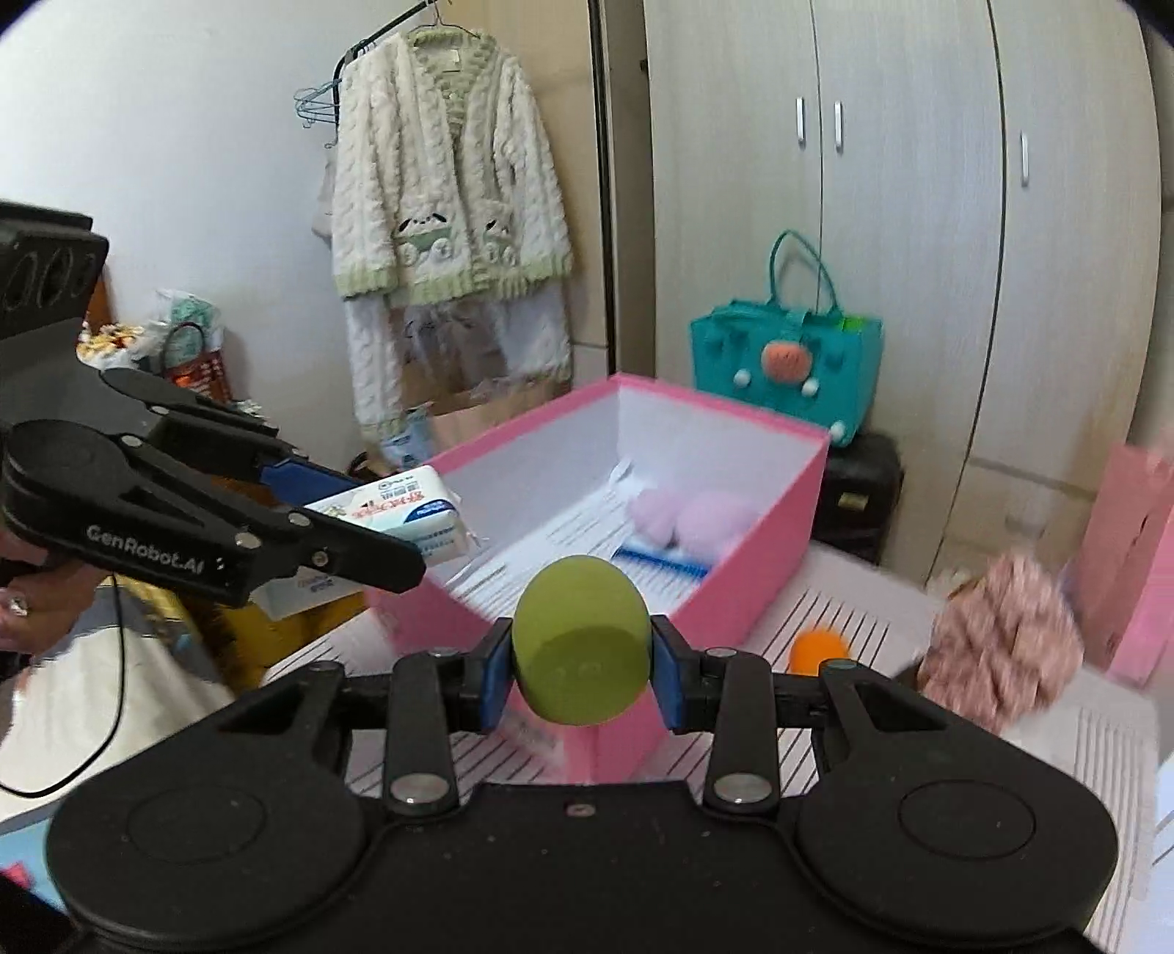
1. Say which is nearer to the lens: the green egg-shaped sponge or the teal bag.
green egg-shaped sponge
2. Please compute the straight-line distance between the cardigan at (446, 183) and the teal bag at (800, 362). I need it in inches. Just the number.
31
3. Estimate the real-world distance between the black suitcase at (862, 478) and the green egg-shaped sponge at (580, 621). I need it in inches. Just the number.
34
